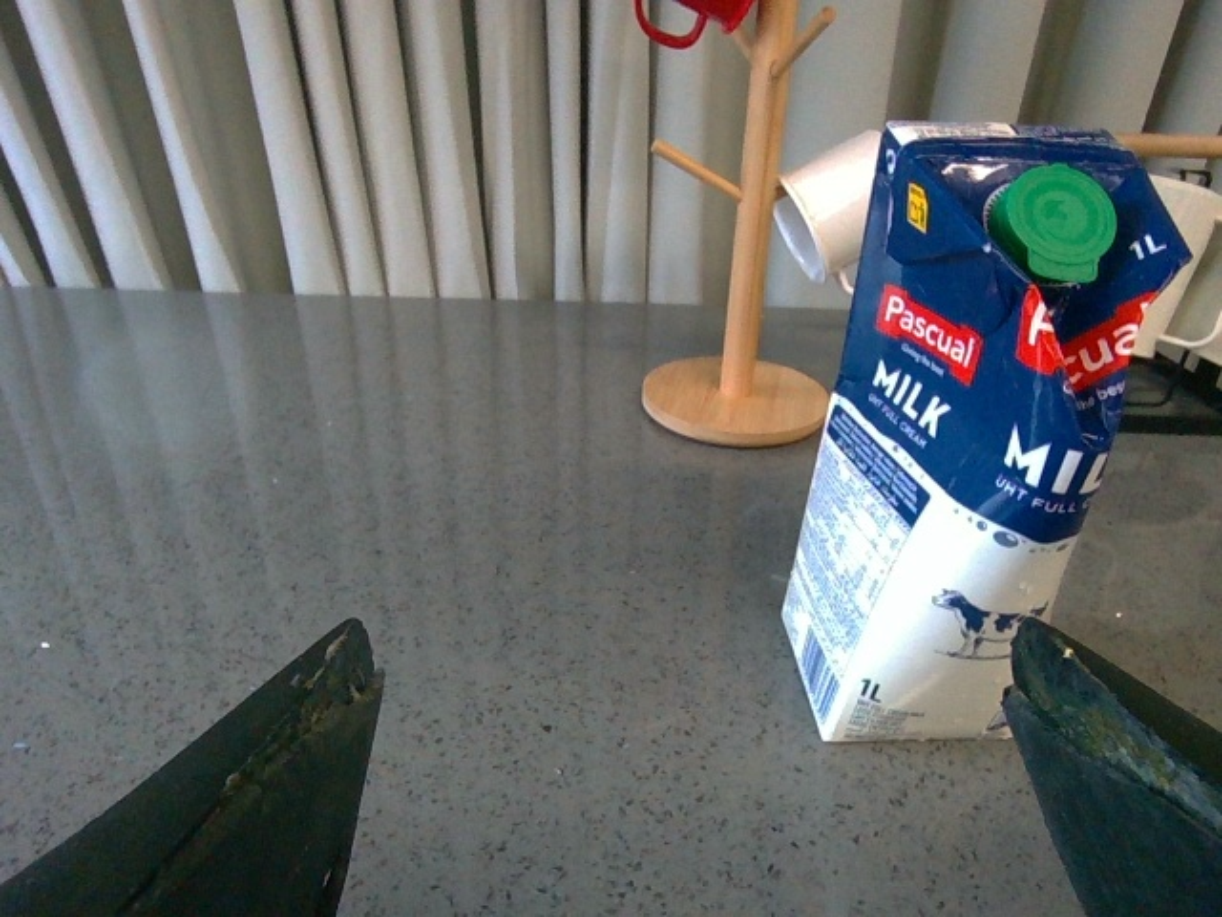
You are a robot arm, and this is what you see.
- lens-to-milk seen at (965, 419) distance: 8.5 inches.
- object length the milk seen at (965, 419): 8.1 inches.
